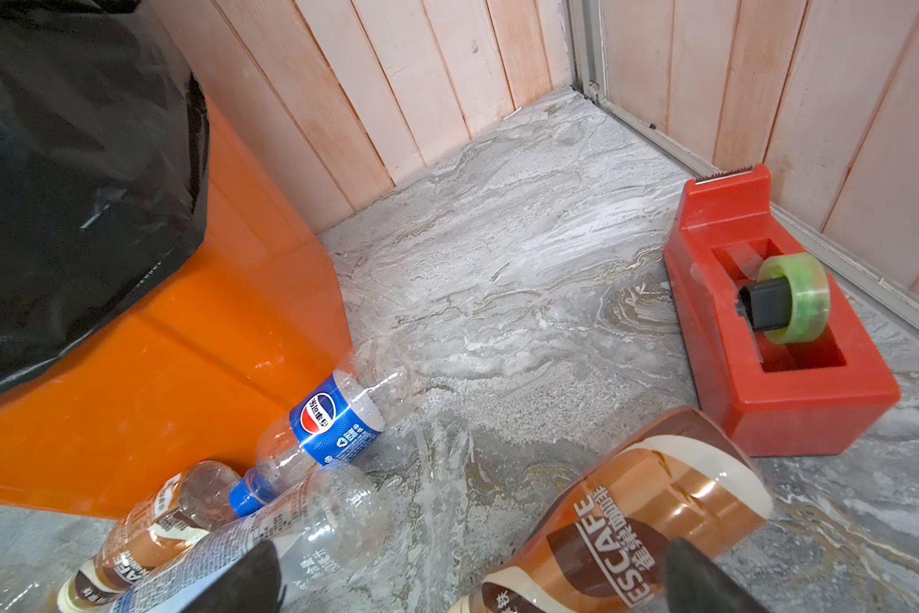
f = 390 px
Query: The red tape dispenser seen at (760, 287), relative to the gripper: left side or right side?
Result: right
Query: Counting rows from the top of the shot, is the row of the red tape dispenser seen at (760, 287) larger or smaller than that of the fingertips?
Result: smaller
